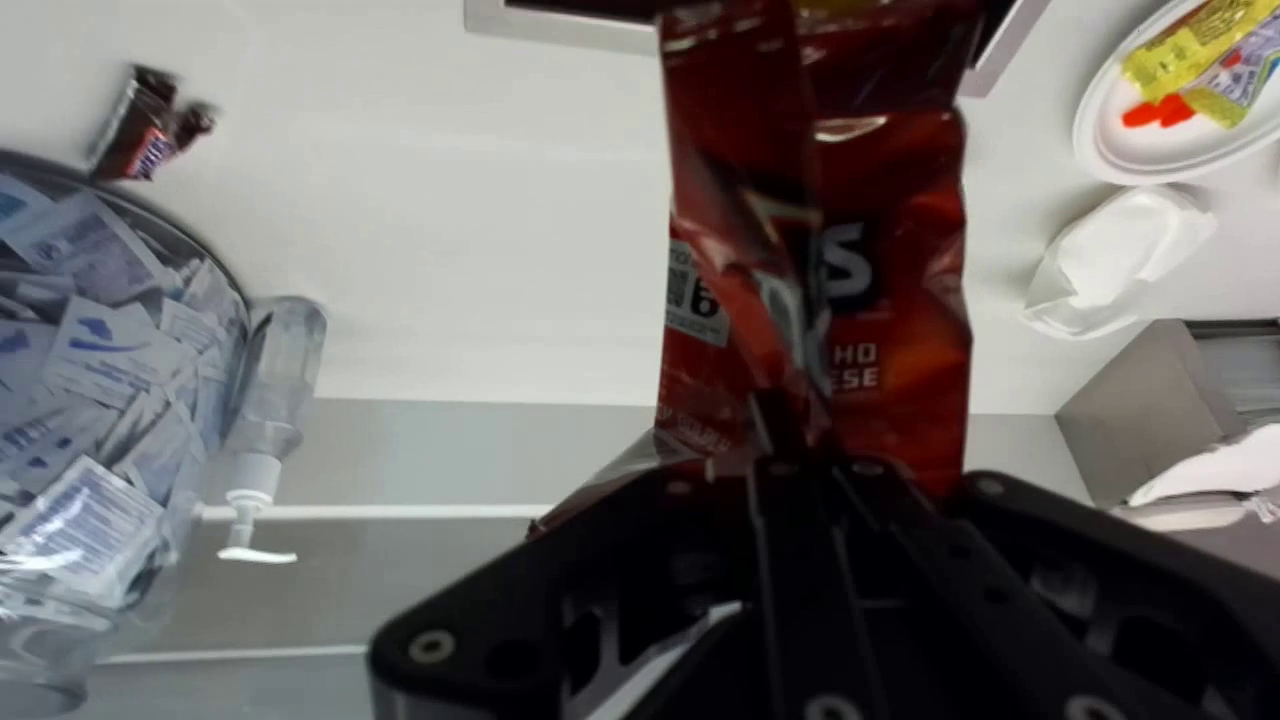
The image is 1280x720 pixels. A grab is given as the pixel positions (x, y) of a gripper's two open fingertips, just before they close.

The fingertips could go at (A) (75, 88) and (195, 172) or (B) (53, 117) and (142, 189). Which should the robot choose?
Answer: A

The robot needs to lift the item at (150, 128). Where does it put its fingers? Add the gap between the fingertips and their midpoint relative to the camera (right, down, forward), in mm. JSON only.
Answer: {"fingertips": [[81, 99], [180, 172]], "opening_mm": 54, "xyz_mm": [-271, -120, 389]}

